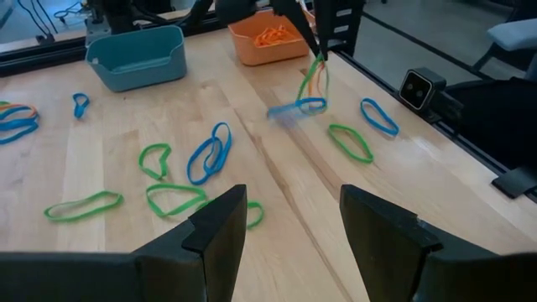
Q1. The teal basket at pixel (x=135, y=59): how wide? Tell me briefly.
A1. About 14 centimeters.

